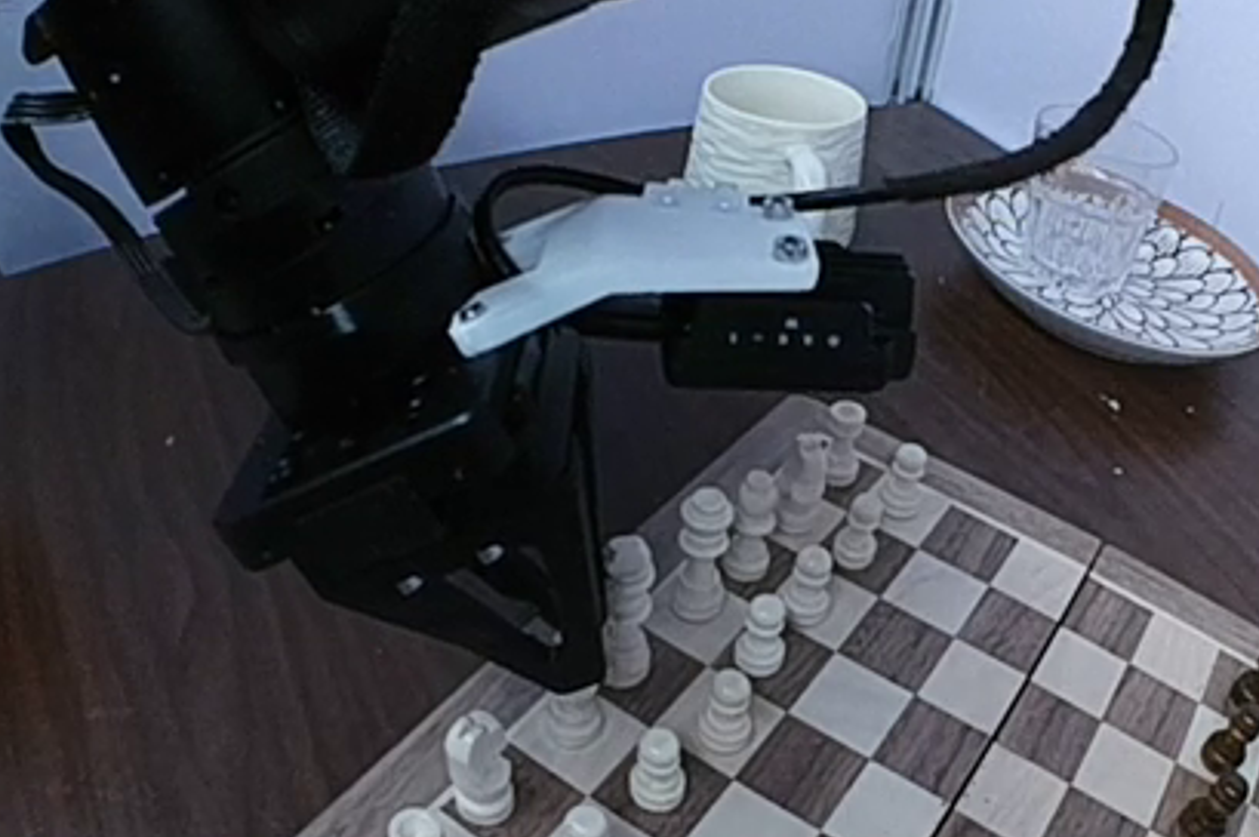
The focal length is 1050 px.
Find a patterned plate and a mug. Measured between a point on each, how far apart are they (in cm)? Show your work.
Patterned plate: pixel (1192, 306), depth: about 58.2 cm
Mug: pixel (783, 130), depth: about 50.1 cm
Gap across the image: about 25.8 cm
Depth gap = 58.2 - 50.1 = 8.1 cm
Total distance = sqrt(gap across the image^2 + depth gap^2) = sqrt(25.8^2 + 8.1^2) = 27.0 cm
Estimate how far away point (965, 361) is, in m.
0.518
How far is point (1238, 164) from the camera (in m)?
0.606
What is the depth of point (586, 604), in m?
0.248
